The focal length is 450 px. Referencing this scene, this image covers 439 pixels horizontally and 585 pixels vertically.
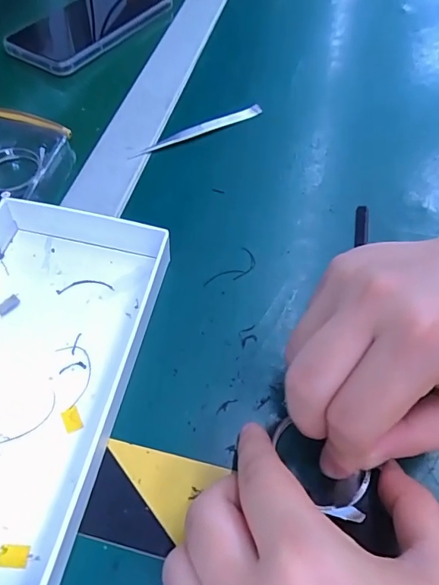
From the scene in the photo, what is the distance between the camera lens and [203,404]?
0.715ft

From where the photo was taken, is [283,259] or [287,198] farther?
[287,198]

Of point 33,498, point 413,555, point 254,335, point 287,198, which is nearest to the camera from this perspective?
point 413,555

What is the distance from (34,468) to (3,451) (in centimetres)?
1.7

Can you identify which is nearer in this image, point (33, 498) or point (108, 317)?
point (33, 498)

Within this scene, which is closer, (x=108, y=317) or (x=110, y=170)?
(x=108, y=317)

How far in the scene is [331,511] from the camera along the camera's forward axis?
0.613 feet

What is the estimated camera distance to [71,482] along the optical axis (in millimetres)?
194

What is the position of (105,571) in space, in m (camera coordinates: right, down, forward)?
(-0.045, 0.111, 0.180)

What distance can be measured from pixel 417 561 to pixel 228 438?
0.291 feet

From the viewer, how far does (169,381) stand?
224 mm

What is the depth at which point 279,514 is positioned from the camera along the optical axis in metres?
0.139

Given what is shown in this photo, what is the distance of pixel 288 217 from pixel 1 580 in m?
0.233

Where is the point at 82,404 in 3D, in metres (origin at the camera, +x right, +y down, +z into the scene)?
(-0.065, 0.053, 0.213)

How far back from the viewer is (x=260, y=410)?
216mm

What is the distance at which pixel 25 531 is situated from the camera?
18.4 cm

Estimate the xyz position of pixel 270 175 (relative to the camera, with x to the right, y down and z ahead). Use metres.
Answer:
(0.035, -0.081, 0.306)

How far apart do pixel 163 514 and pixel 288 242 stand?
163mm

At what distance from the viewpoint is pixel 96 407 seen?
214 mm

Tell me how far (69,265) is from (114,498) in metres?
0.127

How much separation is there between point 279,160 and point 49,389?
21.3cm

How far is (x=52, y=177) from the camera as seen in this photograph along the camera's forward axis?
12.13 inches

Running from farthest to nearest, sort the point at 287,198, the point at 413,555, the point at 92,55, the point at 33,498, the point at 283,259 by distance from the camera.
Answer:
the point at 92,55 > the point at 287,198 > the point at 283,259 > the point at 33,498 > the point at 413,555
